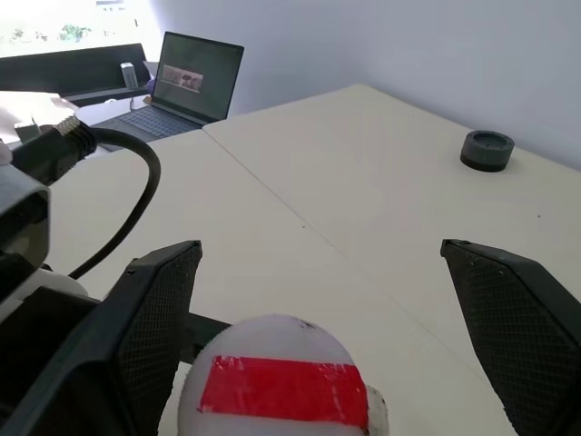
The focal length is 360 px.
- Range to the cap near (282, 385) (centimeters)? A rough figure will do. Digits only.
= 8
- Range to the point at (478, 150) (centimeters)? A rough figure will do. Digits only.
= 48
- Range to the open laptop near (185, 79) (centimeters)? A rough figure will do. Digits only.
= 97
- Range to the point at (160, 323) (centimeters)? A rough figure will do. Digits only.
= 7
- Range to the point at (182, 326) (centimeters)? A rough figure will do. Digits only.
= 9
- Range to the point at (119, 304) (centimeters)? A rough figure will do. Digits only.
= 7
